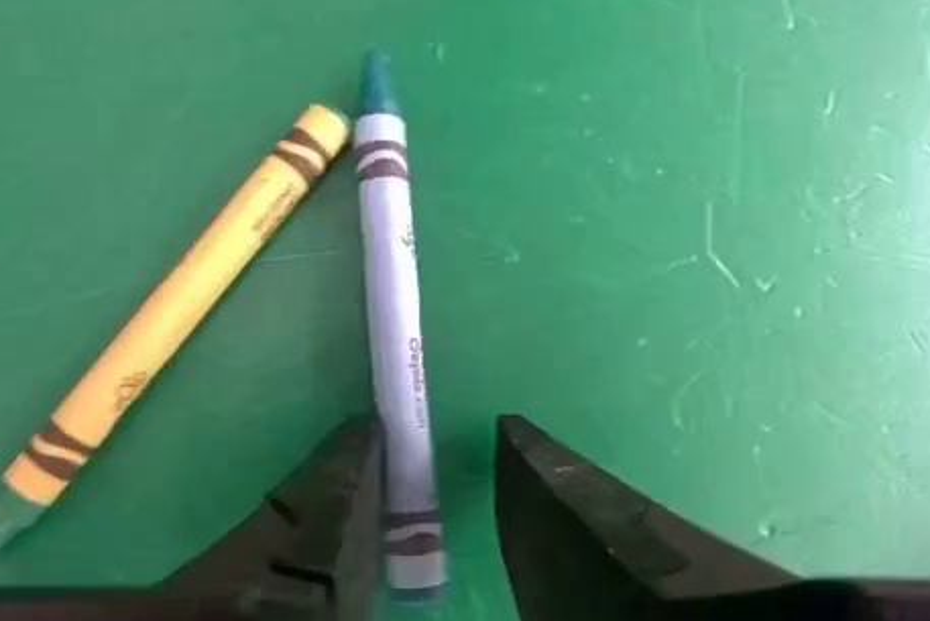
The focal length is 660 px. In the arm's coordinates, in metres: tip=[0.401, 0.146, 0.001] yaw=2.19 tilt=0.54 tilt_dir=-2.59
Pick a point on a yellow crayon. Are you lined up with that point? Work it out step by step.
Yellow crayon: pixel (157, 330)
Going straight down, the gripper lands at: (448, 451)
Error right in the image ≈ -0.046 m
Error up in the image ≈ 0.018 m
Image right, in the arm's axes = (cos(yaw), sin(yaw)) = (cos(2.19), sin(2.19)) = (-0.580, 0.814)
Image up, in the arm's axes = (-sin(yaw), cos(yaw)) = (-0.814, -0.580)
Move = error right · image right + error up · image up = -0.046 · (-0.580, 0.814) + 0.018 · (-0.814, -0.580) = (0.012, -0.048) m
New position = tip + move = (0.401, 0.146) + (0.012, -0.048) = (0.413, 0.098) m
Length of the move = √(0.012² + (-0.048)²) = 0.049 m
Lined up (within 0.02 m)? 0.049 ≥ 0.02, so no
